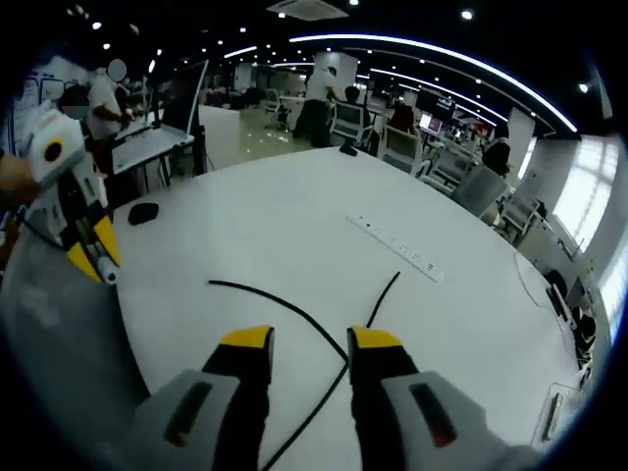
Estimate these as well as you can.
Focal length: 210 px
Operator: Need depth of the surface at x=242, y=78 from the camera. A rough figure will do. Don't use digits.
Robot: Four thousand one hundred twenty-five millimetres
Operator: the surface at x=404, y=203 or the surface at x=359, y=294 nearer to camera
Robot: The surface at x=359, y=294
Operator: Between the surface at x=165, y=340 and the surface at x=143, y=234, which is at greater depth?
Robot: The surface at x=143, y=234
Operator: Need to know the nearer one: the surface at x=328, y=370 or the surface at x=326, y=227.
Robot: The surface at x=328, y=370
